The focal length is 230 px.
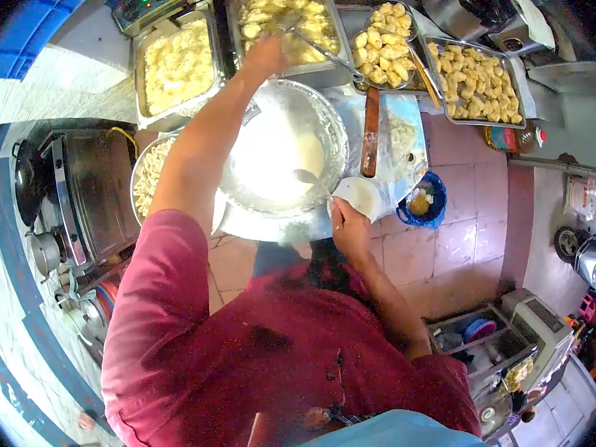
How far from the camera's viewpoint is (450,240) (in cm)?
141.0

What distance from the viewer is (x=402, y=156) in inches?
26.01

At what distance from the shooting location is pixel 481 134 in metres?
1.10

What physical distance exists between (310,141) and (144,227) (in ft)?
1.86

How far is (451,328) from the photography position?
1.27m

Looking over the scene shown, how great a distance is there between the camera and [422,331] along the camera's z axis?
1.31m

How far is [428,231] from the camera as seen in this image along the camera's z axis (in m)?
1.41

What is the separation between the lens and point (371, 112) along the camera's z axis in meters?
0.50

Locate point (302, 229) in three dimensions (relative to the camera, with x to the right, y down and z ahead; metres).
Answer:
(0.014, 0.020, 0.738)

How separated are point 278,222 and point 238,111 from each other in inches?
17.38

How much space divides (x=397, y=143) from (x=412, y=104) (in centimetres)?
16.0

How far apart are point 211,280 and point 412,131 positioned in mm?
1481

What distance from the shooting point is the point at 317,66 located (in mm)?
450

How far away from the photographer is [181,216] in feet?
0.68

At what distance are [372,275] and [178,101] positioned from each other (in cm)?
63.3

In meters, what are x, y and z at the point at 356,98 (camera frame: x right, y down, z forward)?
(0.180, -0.383, 0.611)

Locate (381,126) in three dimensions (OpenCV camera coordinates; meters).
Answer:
(0.261, -0.305, 0.641)

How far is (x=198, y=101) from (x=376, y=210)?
1.977 ft
